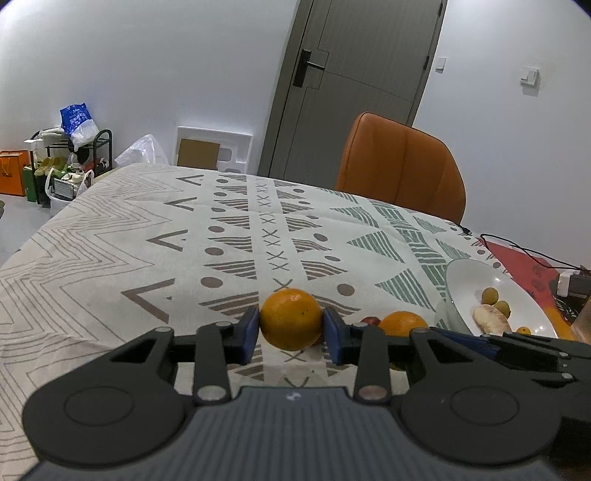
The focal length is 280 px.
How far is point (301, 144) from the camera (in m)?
1.61
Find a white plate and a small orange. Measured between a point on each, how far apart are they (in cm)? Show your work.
White plate: pixel (468, 278), depth: about 31.0 cm
Small orange: pixel (290, 319), depth: about 13.1 cm
Offset across the image: about 23.4 cm
Depth offset = 31.0 - 13.1 = 17.9 cm
Total distance = sqrt(offset across the image^2 + depth offset^2) = sqrt(23.4^2 + 17.9^2) = 29.5 cm
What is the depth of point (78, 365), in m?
0.13
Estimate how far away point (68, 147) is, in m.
1.23
